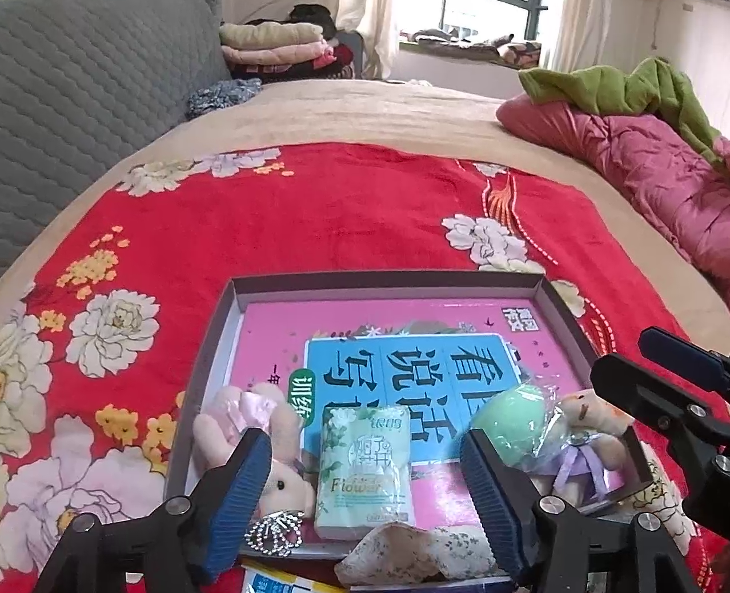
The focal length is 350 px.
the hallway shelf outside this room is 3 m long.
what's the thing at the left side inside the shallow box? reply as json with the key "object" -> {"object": "pink plush toy"}
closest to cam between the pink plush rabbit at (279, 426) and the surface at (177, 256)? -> The pink plush rabbit at (279, 426)
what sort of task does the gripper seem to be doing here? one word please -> sorting
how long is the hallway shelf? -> 3 m long
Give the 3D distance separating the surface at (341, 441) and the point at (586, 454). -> About 14.5 centimeters
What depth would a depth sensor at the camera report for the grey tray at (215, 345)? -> About 25.6 centimeters
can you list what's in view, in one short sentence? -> there's a shallow grey box holding plush toys, a green pack and a round green item, on a red floral cloth on a bed, with bedding and a window behind.
